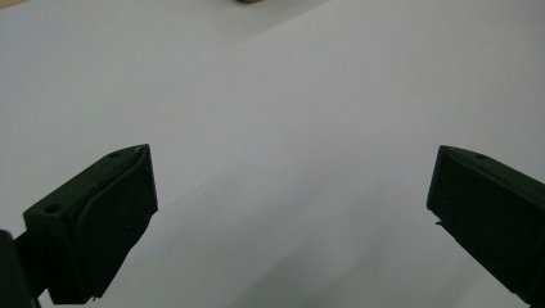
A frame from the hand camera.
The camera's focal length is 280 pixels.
Which one is closer to the lens, the surface at (x=296, y=194) or the surface at (x=392, y=130), in this image?
surface at (x=296, y=194)

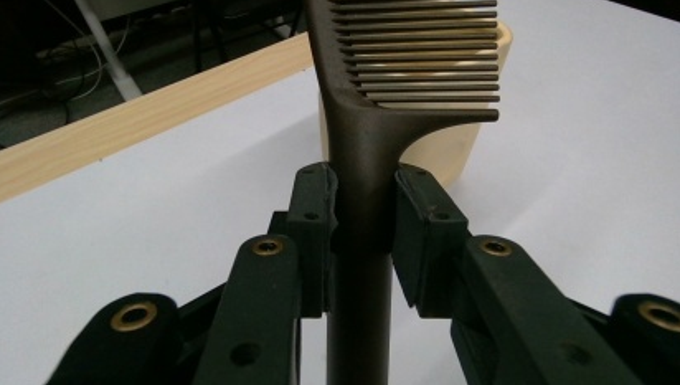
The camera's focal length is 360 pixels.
Which one is closer to the lens, the surface at (x=104, y=75) or the surface at (x=378, y=327), in this image?
surface at (x=378, y=327)

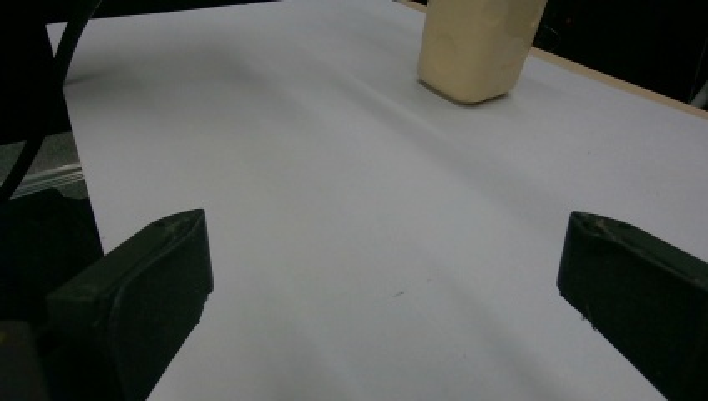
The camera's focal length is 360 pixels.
Which one is closer to the lens, the surface at (x=309, y=254) or the surface at (x=219, y=107), in this image?
surface at (x=309, y=254)

